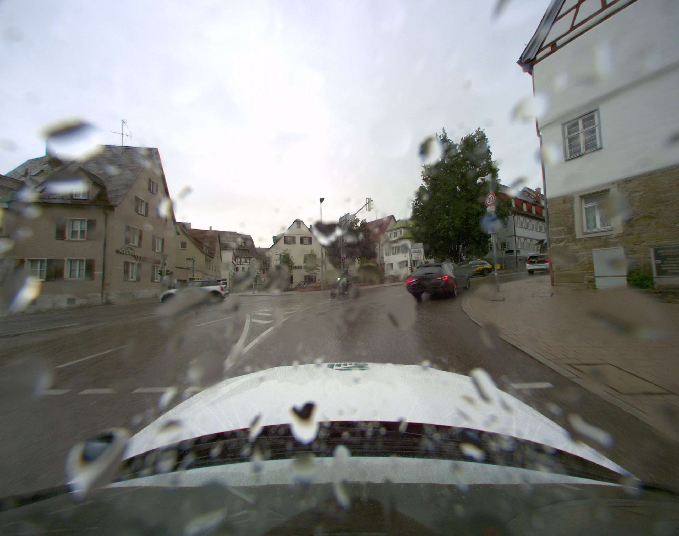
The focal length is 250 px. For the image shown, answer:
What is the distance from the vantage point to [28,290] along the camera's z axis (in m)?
19.4

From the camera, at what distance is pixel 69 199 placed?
2047 cm

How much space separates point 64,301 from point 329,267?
1137 inches

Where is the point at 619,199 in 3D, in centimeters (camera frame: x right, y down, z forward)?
(985, -236, 911)

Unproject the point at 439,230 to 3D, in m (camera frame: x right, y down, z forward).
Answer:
(12.11, -4.49, 32.20)

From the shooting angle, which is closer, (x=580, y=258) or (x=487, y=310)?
(x=487, y=310)

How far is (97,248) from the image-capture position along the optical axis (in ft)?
67.4

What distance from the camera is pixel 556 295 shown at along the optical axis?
8727mm

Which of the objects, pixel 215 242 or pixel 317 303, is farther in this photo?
pixel 215 242

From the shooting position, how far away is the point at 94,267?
801 inches

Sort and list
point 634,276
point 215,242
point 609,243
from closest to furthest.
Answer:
point 634,276 < point 609,243 < point 215,242

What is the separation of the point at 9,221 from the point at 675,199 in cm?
3746

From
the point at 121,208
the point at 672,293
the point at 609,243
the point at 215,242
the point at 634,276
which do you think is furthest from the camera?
the point at 215,242

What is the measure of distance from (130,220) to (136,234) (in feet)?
4.78

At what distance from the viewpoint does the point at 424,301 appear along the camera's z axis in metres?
9.95

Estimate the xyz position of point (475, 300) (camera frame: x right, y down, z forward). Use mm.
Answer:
(4561, 1151, 8843)

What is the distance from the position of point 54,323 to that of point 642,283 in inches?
792

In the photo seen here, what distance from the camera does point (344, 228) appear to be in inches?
852

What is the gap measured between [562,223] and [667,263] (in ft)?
10.8

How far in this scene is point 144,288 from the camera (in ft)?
82.2

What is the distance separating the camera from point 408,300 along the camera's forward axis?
406 inches

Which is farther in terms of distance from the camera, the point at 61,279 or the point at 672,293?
the point at 61,279

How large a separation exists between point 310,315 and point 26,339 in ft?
23.3
